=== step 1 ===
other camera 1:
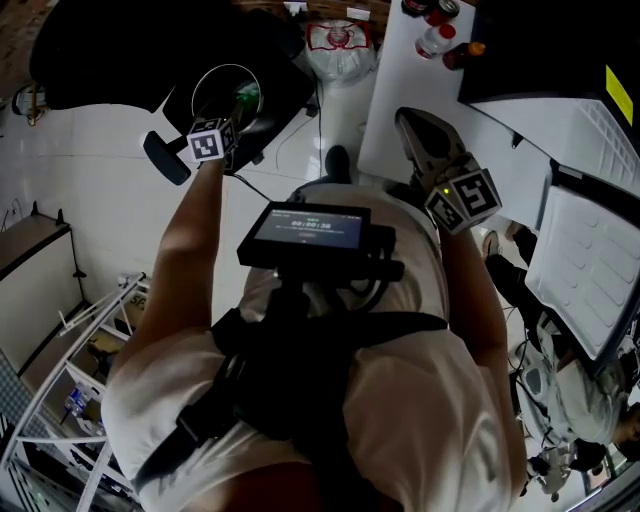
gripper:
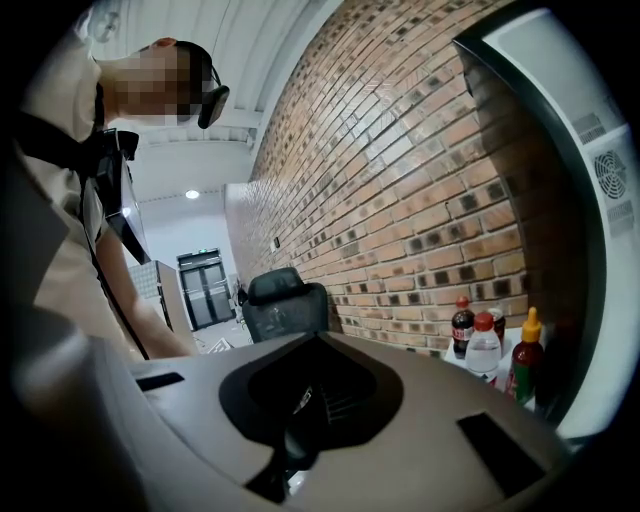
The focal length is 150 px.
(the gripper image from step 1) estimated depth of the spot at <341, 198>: 64.1 cm
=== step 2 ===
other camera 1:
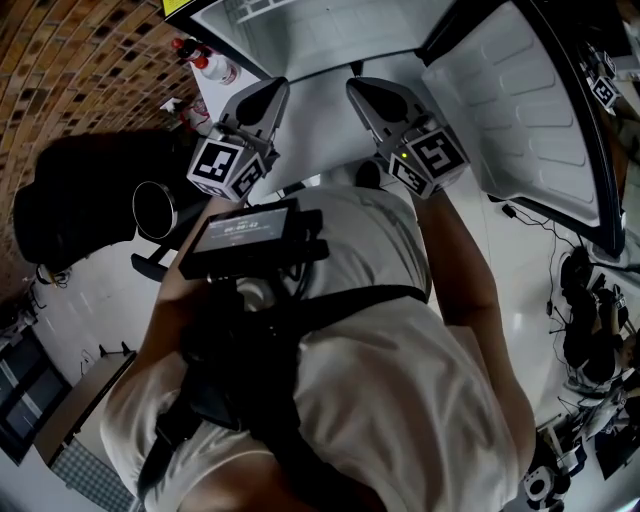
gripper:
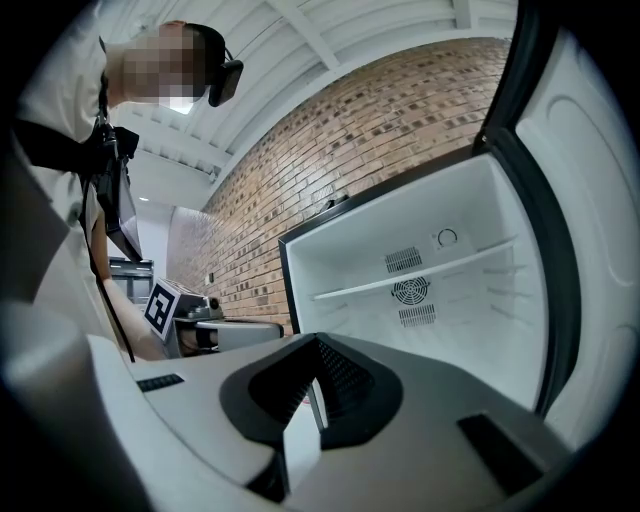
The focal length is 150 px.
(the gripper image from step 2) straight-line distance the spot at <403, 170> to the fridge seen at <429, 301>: 48.1 cm
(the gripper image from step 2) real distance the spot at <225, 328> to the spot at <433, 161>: 33.6 cm
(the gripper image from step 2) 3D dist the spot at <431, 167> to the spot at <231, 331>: 32.5 cm
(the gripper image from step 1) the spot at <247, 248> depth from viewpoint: 263.7 cm
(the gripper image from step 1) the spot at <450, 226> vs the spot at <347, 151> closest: The spot at <450, 226>
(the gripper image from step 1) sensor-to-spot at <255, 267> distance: 233.2 cm
